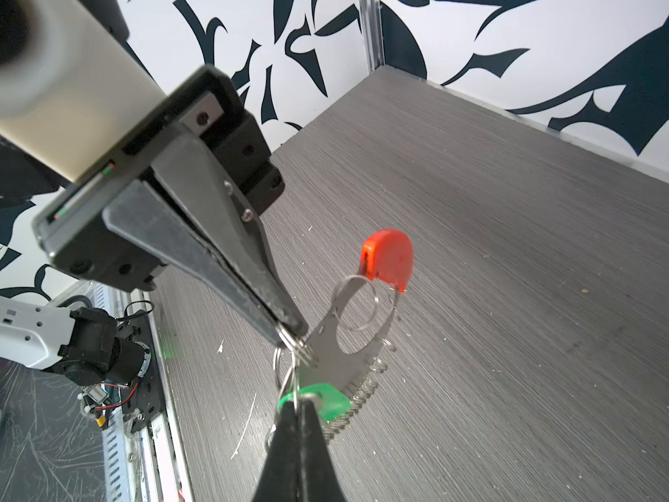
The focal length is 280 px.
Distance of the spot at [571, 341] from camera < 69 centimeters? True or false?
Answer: true
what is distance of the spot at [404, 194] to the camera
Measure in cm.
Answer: 49.6 centimeters
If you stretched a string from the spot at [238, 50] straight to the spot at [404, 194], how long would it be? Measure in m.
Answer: 0.427 meters
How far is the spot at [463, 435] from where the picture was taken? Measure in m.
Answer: 0.320 meters
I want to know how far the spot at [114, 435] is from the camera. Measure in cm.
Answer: 40.2 centimeters
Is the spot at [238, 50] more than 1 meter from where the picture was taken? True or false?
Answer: false
